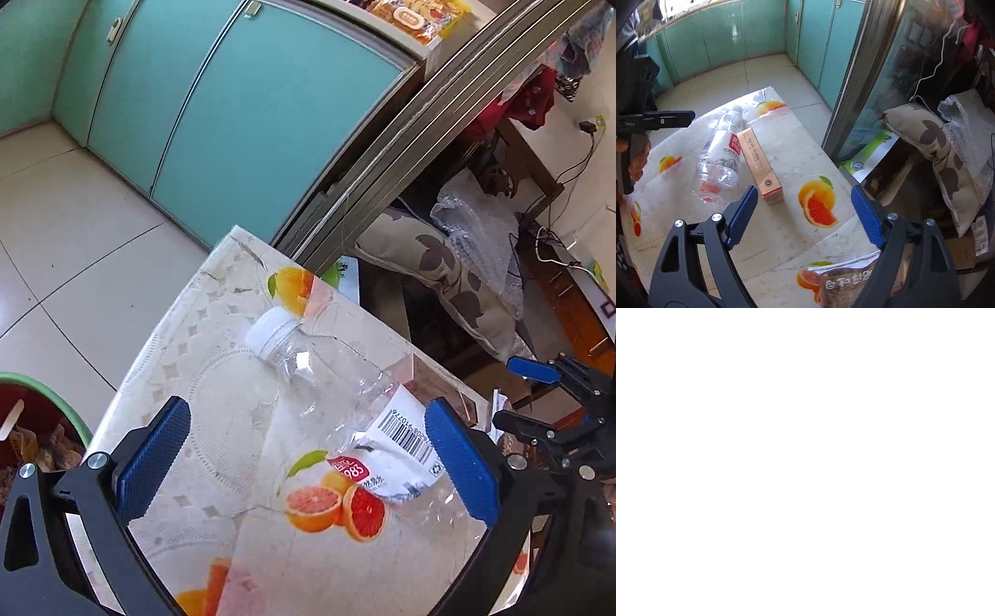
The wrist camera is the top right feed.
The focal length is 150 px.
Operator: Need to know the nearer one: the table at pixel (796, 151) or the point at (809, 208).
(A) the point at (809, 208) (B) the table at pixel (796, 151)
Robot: A
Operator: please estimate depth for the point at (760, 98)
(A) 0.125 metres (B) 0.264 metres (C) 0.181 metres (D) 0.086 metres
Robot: B
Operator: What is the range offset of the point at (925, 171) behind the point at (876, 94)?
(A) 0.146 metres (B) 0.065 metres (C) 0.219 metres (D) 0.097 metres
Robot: B
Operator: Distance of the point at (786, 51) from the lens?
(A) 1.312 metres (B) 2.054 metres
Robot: A
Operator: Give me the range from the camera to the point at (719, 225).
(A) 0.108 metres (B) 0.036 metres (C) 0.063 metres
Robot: C
